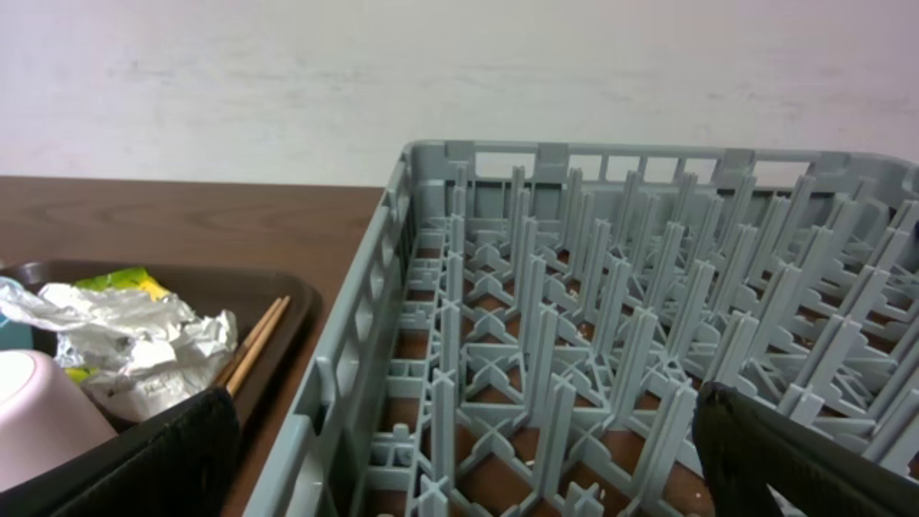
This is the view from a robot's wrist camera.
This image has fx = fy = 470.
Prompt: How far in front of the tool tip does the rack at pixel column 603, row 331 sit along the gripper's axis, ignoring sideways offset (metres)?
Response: 0.200 metres.

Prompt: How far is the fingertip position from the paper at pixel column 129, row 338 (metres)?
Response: 0.297 metres.

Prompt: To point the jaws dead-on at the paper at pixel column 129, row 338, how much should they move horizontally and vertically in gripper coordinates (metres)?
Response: 0.214 metres left, 0.103 metres down.

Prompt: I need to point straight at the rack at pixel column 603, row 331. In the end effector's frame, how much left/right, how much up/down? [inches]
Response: 4.0 inches right, 4.3 inches down.

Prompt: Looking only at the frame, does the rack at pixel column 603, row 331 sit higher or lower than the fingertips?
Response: Higher.

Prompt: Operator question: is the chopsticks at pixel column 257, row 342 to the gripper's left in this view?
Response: Yes.

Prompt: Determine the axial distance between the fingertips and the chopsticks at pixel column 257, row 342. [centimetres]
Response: 21.5 centimetres.

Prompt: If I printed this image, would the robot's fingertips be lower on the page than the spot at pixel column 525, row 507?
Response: No.

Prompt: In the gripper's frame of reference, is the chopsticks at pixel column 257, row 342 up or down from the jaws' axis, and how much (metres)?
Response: 0.130 metres down.

